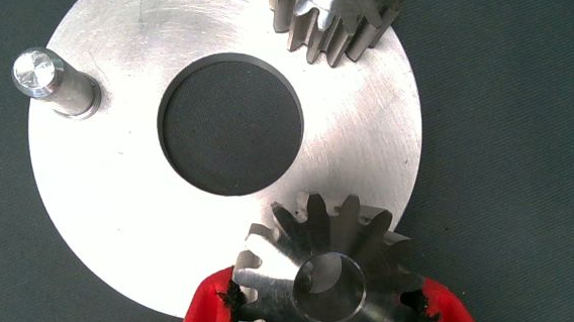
What's the grasp width for the bare short silvery pin @ (50,81) (mm)? Just the number.
Answer: 13
I'm curious how long the bare short silvery pin @ (50,81) is. (in mm) Just the number.
Answer: 26
Which is closer to where the photo was taken from, the small silvery-grey toothed metal gear @ (324,298) or the bare short silvery pin @ (50,81)?
Answer: small silvery-grey toothed metal gear
